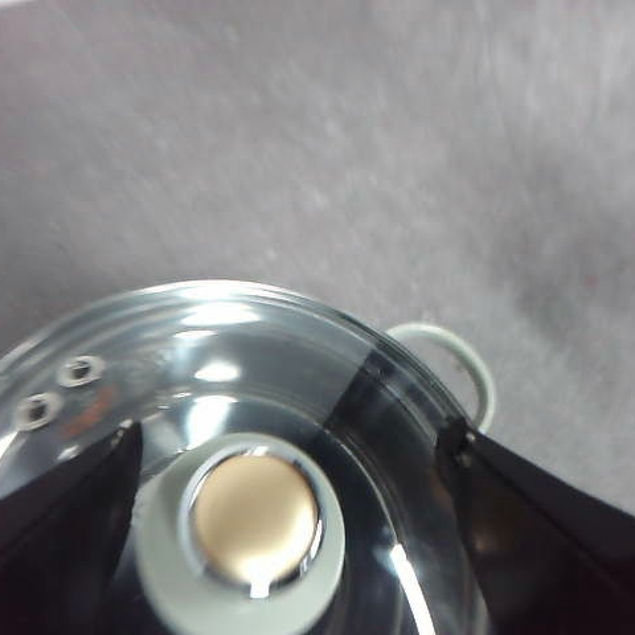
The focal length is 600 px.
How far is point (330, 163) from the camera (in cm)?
53.1
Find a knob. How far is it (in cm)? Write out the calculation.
Location: (253, 523)
Edges: (222, 574), (286, 461)
Apparent size = √((286 - 222)² + (574 - 461)²) = 130 px
True size ≈ 3.9 cm
Depth = focal length · true size / apparent size = 600 · 3.9 / 130 = 18.0 cm
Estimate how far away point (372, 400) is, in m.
0.30
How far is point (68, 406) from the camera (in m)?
0.27
